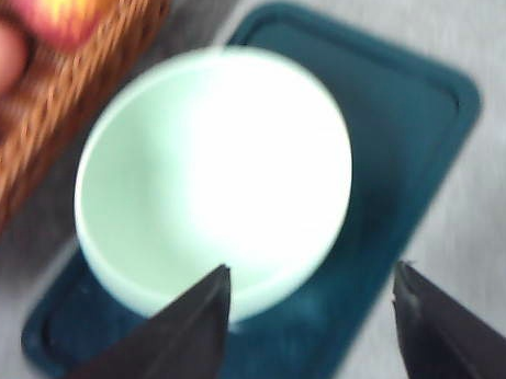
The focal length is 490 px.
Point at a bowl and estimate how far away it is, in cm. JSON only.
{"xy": [216, 162], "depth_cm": 28.4}
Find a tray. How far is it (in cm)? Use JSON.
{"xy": [408, 107], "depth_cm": 29.5}
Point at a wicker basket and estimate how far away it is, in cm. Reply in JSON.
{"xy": [23, 129], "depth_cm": 25.8}
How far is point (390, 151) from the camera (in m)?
0.288
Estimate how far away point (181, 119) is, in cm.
27.2
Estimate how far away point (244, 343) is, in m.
0.262
